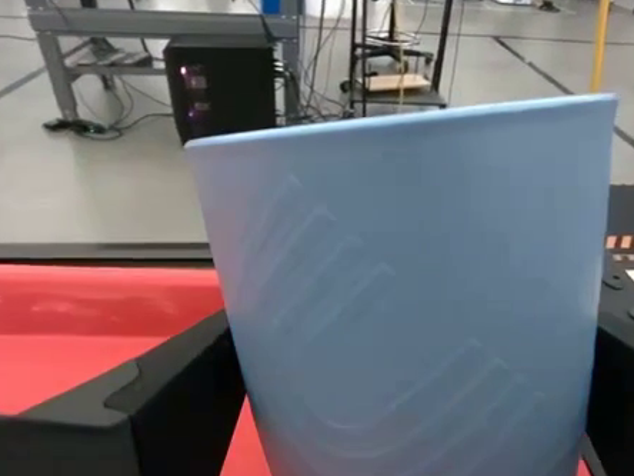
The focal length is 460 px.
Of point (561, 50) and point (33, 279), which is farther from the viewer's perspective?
point (561, 50)

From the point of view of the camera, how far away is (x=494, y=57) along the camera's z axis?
3748mm

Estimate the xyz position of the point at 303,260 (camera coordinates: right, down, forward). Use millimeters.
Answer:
(-2, 3, 65)

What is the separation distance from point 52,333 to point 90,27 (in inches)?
89.05

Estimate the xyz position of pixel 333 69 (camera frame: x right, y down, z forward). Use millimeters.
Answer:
(111, -1082, 2983)

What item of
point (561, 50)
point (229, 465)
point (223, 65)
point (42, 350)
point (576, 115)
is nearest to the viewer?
point (576, 115)

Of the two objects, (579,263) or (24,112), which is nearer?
(579,263)

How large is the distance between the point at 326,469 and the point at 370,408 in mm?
17

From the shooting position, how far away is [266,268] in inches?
2.74

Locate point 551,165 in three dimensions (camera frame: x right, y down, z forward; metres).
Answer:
(0.030, -0.009, 0.058)

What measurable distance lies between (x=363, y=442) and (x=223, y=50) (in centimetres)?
205.8

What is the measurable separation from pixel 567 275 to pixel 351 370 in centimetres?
3.4

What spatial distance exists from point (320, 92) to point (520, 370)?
2819mm

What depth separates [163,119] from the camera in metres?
2.433

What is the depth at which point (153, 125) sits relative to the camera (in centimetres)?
236.5

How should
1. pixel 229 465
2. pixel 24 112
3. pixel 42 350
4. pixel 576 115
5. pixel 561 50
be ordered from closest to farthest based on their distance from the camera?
pixel 576 115
pixel 229 465
pixel 42 350
pixel 24 112
pixel 561 50

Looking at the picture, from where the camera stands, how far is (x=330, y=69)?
2982 millimetres

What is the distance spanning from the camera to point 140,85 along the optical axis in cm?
271.3

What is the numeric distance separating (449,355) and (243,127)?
2.153 meters

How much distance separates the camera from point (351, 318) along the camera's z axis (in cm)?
6.5

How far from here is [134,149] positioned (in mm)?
2159

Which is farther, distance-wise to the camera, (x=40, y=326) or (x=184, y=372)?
(x=40, y=326)

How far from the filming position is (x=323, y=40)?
10.698 feet
